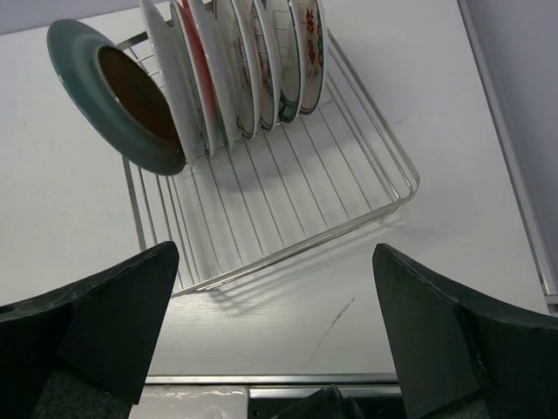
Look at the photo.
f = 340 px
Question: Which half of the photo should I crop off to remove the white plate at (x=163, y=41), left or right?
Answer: left

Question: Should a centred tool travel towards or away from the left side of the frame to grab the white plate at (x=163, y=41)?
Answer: towards

